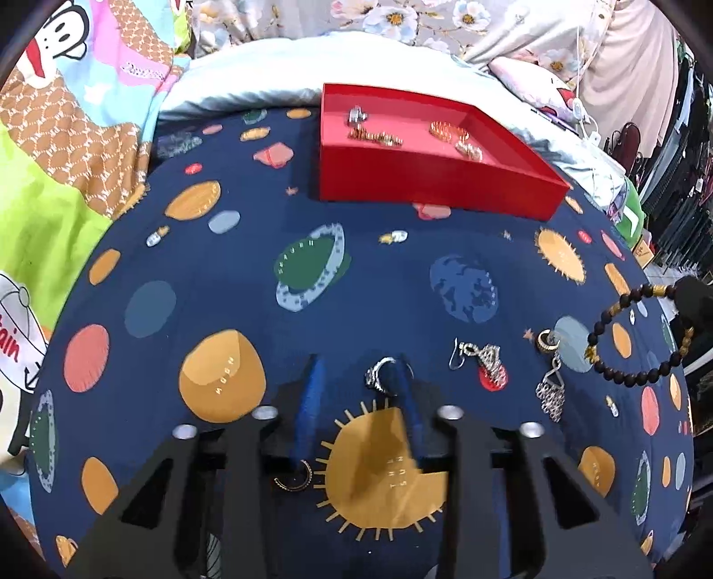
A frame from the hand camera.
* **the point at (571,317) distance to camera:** 16.7 cm
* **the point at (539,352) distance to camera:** 14.7 cm
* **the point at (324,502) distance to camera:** 9.2 cm
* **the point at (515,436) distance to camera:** 6.3 cm
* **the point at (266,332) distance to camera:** 13.7 cm
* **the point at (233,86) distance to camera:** 31.1 cm
